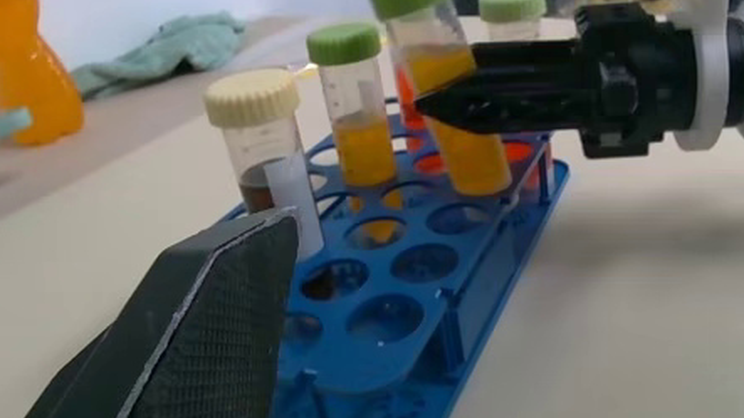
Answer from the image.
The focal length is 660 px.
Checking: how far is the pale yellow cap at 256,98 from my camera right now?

24 cm.

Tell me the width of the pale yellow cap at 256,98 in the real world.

3 cm.

